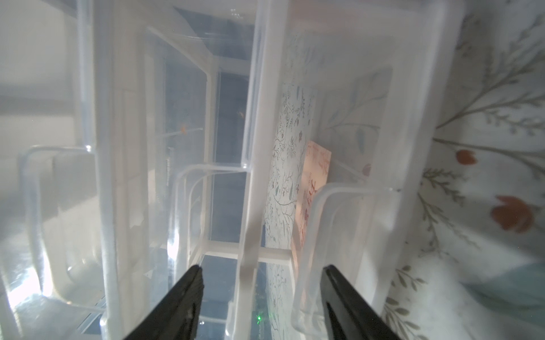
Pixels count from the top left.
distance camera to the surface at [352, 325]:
0.065 m
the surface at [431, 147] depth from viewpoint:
0.093 m
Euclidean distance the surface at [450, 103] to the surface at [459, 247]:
0.058 m
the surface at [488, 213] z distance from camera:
0.070 m
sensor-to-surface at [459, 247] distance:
0.079 m
